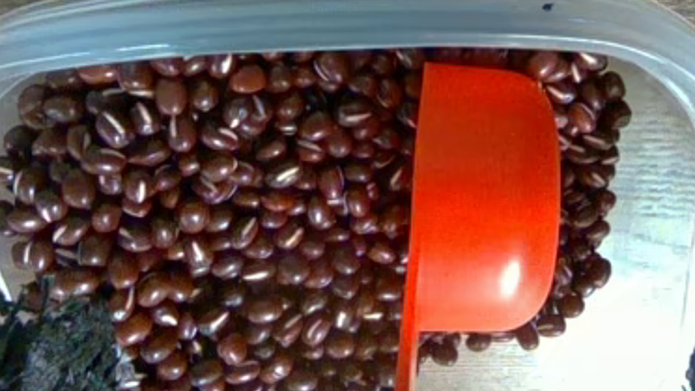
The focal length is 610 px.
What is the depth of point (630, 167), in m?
0.186
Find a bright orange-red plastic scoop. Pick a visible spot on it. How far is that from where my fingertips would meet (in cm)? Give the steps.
Where the fingertips would meet: pixel (412, 332), depth ≈ 9.5 cm
Bright orange-red plastic scoop: pixel (486, 141), depth ≈ 11.5 cm
Ahead = object depth − fingertip depth = 11.5 − 9.5 = 2.0 cm
Right of the fingertips ≈ 1.4 cm
Down from the fingertips ≈ -2.9 cm
Total distance = √(ahead² + right² + down²) = √(2.0² + 1.4² + (-2.9)²) = 3.8 cm
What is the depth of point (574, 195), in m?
0.139
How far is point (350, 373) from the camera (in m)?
0.147
